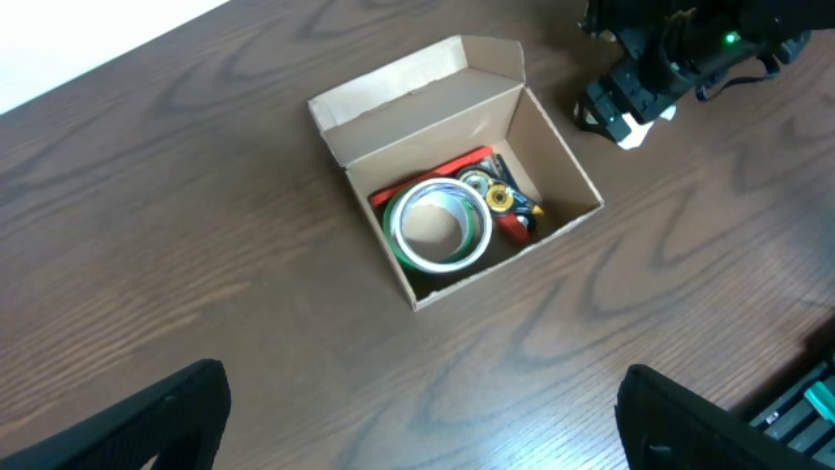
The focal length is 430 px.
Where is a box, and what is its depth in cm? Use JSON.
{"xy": [445, 103], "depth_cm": 42.8}
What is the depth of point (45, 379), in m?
0.435
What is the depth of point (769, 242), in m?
0.467
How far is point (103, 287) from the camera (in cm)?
45.9
